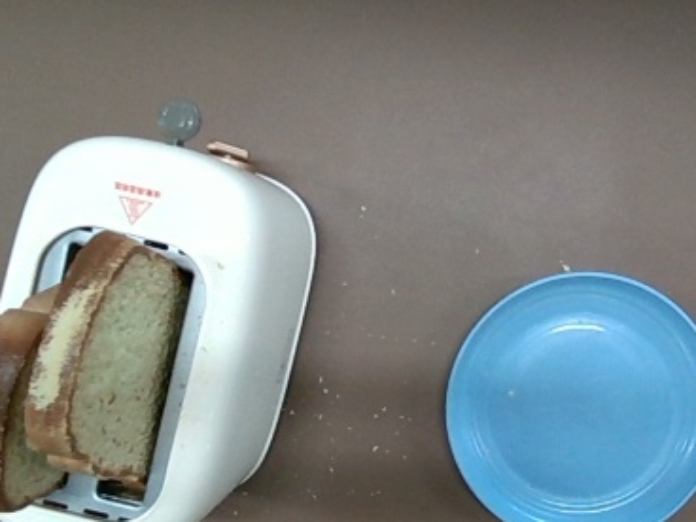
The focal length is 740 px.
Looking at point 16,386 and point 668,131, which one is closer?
point 16,386

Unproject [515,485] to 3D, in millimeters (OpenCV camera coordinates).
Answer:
(123, 165, 521)

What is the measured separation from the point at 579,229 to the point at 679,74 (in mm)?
136

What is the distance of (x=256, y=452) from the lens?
50.0 cm

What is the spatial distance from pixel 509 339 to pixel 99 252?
0.298 metres

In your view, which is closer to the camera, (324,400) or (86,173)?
(86,173)

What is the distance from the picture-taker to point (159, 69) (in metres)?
0.564

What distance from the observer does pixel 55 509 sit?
40.6cm

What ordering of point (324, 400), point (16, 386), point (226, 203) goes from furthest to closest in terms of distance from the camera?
point (324, 400) > point (226, 203) > point (16, 386)

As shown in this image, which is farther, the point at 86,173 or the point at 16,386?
the point at 86,173

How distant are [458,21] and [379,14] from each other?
58 mm

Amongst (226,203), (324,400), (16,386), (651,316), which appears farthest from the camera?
(324,400)

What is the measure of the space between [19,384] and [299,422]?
0.248 meters

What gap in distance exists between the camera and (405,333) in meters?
0.541

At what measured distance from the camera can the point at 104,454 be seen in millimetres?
351

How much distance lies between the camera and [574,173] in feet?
1.724

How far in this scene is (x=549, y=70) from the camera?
1.734 ft

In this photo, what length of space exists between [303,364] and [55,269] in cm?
20.0

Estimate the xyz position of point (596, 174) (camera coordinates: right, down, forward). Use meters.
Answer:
(0.183, -0.064, 0.523)

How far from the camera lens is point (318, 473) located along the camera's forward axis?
54.8 cm

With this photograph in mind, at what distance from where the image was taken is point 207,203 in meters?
0.394

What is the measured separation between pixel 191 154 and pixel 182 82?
0.578 ft

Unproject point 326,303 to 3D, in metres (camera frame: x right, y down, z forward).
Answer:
(-0.015, 0.032, 0.548)
